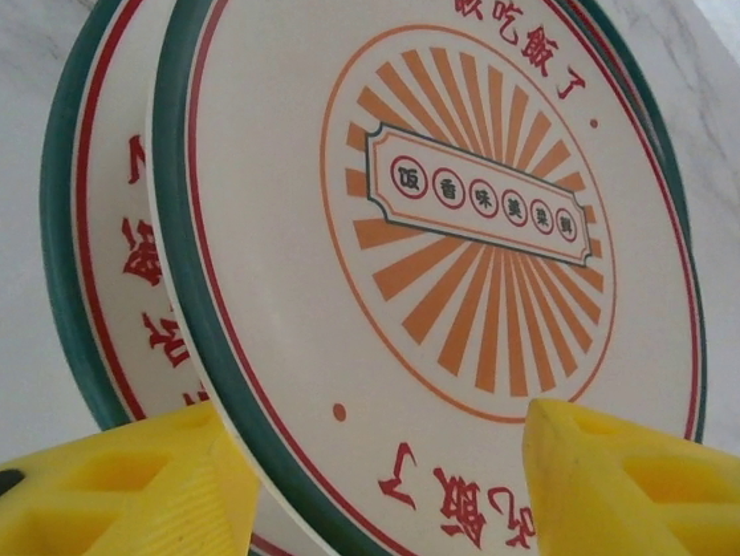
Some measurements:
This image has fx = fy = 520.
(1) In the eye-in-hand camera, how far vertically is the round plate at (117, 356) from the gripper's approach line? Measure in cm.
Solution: up 1.0cm
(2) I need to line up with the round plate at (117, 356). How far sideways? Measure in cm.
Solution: left 5.2cm
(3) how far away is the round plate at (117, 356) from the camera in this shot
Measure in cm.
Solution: 9.6cm
